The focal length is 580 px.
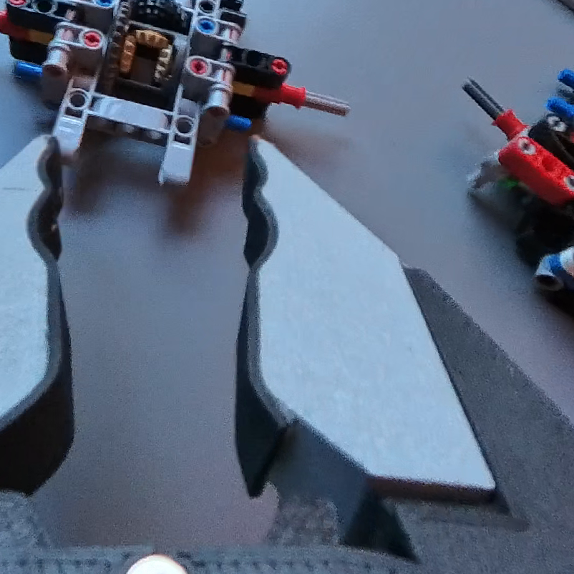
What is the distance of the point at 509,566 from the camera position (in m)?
0.07

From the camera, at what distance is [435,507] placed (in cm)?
7.1

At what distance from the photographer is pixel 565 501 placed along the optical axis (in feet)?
0.24

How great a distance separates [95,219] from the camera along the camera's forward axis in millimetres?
164

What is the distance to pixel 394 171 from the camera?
20.3cm

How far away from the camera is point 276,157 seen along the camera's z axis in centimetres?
12.2

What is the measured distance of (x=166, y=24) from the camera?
0.16 meters

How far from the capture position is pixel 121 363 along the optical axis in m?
0.16

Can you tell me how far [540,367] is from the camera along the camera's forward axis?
0.656 ft
